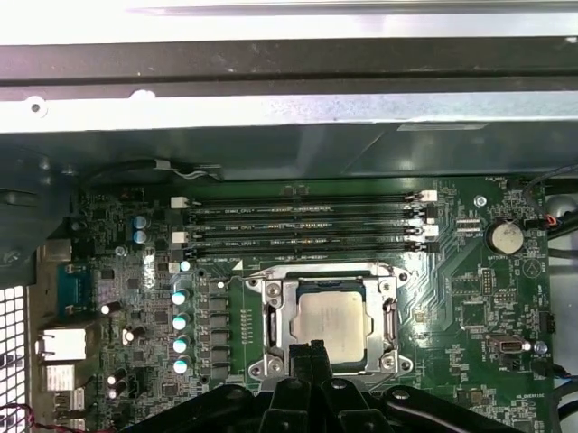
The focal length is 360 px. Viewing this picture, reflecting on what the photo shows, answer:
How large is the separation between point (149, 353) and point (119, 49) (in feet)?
0.639

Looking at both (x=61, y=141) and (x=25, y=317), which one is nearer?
(x=61, y=141)

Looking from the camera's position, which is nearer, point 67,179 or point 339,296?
point 67,179

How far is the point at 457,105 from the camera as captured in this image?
77 millimetres

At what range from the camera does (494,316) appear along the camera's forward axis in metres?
0.227

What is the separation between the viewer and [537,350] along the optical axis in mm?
225

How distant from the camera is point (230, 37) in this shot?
76 millimetres

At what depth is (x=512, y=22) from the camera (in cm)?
7.7

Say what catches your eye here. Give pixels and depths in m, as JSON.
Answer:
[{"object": "cpu cover", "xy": [318, 272], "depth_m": 0.222}, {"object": "green motherboard", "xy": [469, 361], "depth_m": 0.226}]

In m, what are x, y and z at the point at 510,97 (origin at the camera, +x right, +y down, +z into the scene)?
(0.049, -0.027, 0.078)

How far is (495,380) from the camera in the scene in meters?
0.226

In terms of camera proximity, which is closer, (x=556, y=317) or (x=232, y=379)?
(x=232, y=379)

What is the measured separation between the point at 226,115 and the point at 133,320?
0.613ft

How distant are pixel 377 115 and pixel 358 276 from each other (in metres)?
0.156

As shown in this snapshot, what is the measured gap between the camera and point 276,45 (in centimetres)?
7.6

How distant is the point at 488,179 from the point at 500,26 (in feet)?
0.571

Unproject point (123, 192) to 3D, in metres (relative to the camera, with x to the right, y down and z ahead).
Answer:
(-0.102, -0.017, 0.223)

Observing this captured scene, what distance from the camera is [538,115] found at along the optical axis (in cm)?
7.8
